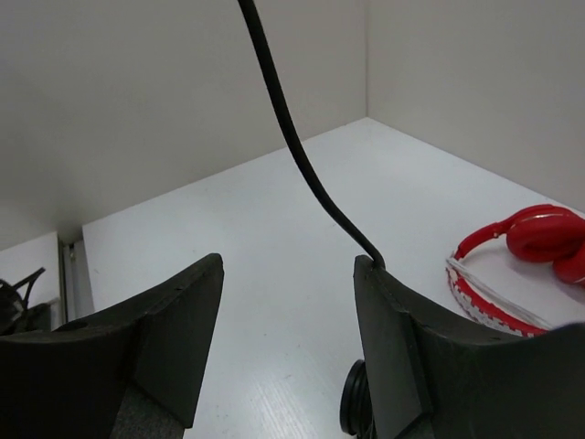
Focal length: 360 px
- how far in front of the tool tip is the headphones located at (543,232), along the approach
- About 0.182 metres.
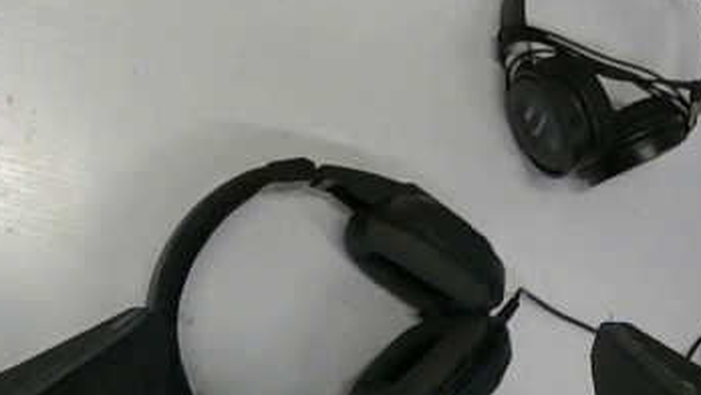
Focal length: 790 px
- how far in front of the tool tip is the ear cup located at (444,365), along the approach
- About 0.121 metres.
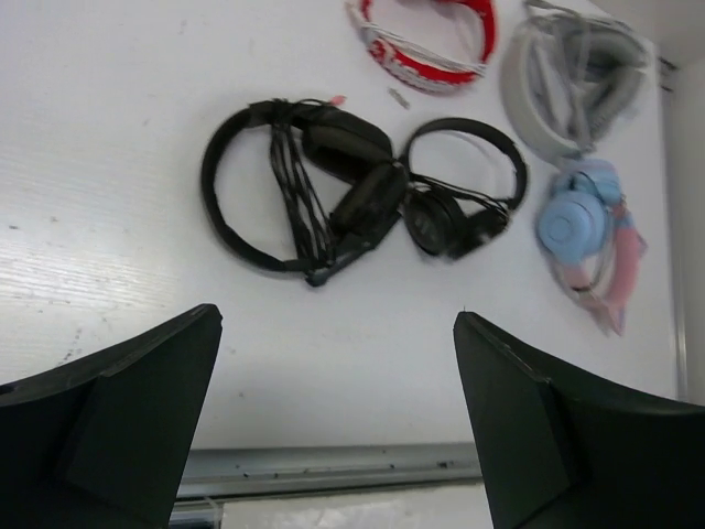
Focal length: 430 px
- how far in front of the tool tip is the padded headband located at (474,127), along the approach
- About 0.373 metres.
